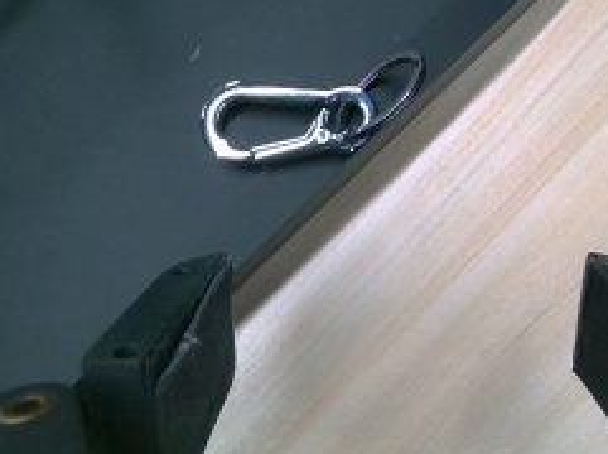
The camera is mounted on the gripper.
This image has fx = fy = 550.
(1) For a 8 millimeters opening, is the silver carabiner at (329, 137) narrow enough?
A: Yes
B: No
Solution: B: No
(2) Give an estimate of the overall length of the silver carabiner at (329, 137).
A: 75 millimeters
B: 114 millimeters
C: 173 millimeters
D: 49 millimeters
Solution: D: 49 millimeters
(3) Estimate the distance from the camera to the silver carabiner at (329, 137).
A: 78 millimeters
B: 157 millimeters
Solution: B: 157 millimeters
